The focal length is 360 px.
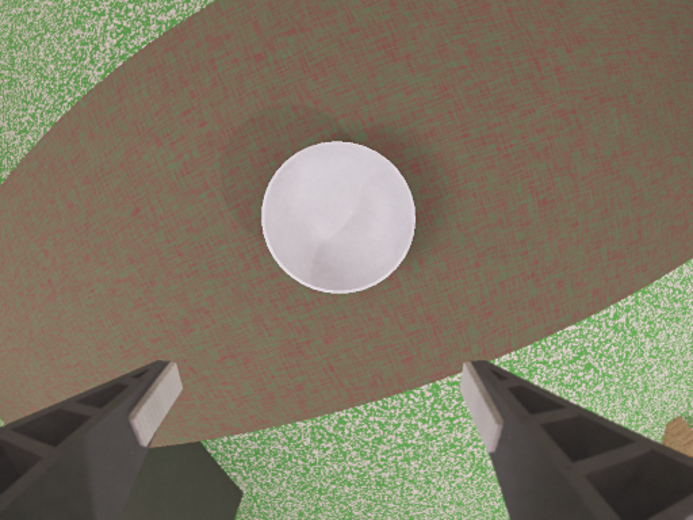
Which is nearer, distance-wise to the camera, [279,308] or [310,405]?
[279,308]

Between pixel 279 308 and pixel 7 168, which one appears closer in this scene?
pixel 279 308

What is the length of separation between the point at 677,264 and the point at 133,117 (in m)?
0.730

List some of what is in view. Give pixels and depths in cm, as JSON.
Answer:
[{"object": "bowl", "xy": [339, 217], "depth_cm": 35.8}]

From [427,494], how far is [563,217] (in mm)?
1418

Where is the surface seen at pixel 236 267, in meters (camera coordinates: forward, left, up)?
(0.385, 0.123, -0.008)

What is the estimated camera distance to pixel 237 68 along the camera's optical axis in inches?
12.72

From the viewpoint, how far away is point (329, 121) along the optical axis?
33.5cm

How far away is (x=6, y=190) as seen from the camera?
377 mm

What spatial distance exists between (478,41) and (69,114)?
50.0 cm

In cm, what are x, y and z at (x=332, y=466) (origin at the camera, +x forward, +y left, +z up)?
(125.1, 5.6, -81.6)

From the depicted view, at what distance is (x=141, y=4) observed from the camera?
0.808 meters

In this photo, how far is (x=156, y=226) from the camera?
37.7cm

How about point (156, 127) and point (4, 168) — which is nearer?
point (156, 127)

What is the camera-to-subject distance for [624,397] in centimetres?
110.1

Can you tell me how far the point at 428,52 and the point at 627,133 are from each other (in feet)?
0.835

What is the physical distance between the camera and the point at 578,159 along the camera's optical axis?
32.5 cm

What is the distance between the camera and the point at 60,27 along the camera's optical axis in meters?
0.821
